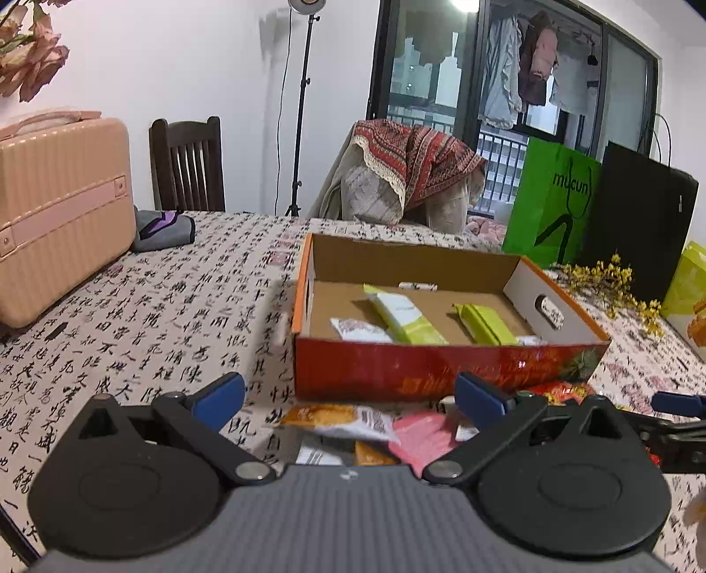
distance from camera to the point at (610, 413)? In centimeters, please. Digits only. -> 7.1
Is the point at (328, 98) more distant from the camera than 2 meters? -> nope
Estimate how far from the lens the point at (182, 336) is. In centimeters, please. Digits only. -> 32.2
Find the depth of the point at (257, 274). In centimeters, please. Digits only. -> 46.5
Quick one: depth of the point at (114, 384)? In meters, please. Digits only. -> 0.243
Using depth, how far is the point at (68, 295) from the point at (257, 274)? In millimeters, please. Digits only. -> 299
